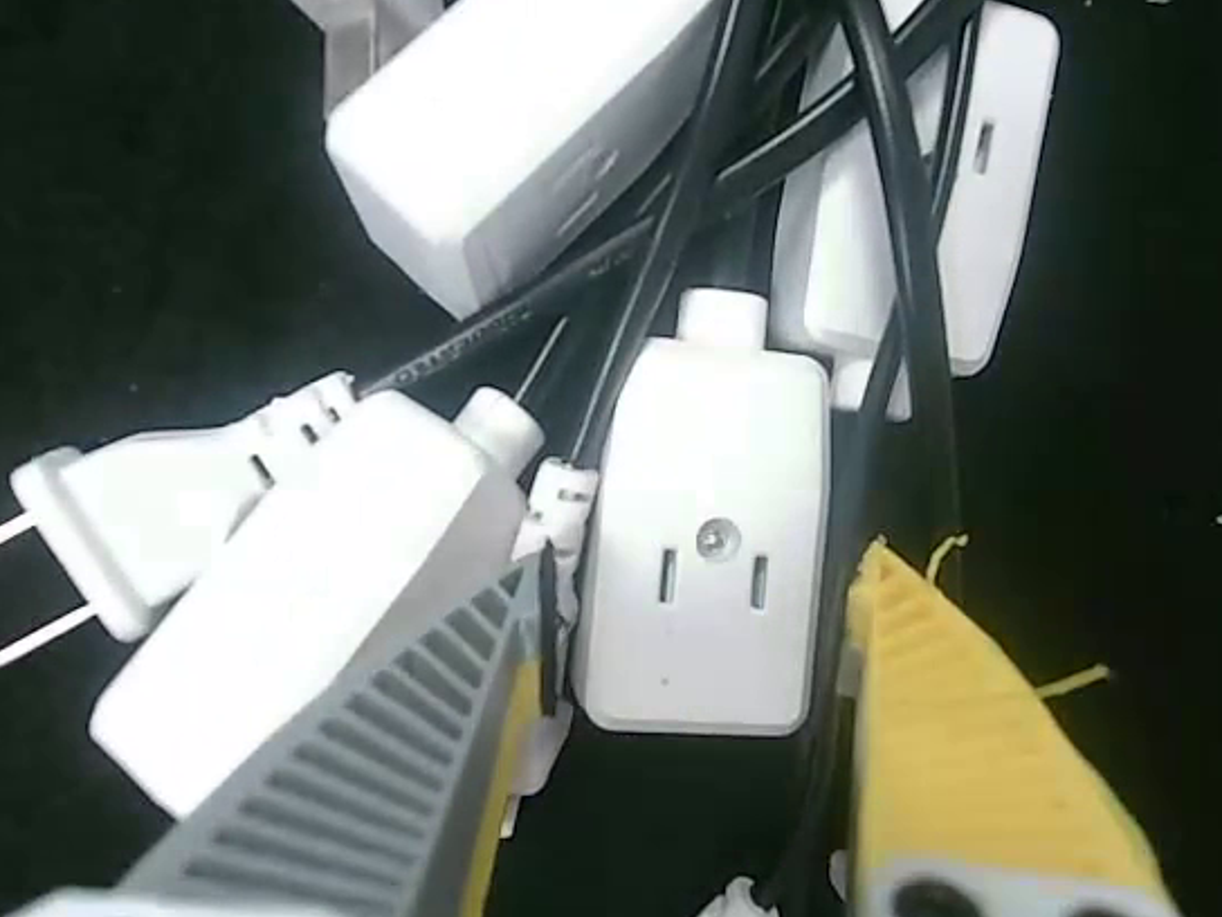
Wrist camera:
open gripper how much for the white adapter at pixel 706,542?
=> Best guess: 3.0 cm.
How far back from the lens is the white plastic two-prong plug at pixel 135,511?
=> 12.1 cm.
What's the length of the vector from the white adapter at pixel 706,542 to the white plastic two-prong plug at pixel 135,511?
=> Best guess: 6.8 cm.
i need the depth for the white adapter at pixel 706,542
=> 12.9 cm.
